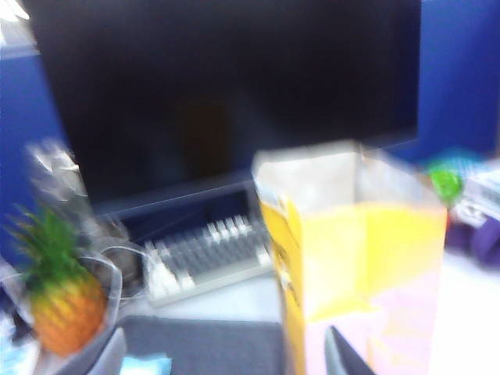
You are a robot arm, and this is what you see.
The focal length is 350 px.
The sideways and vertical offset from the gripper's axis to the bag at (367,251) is 0.084 metres to the right and 0.075 metres down.
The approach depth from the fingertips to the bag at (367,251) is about 0.127 metres.
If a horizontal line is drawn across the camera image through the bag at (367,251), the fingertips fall below it.
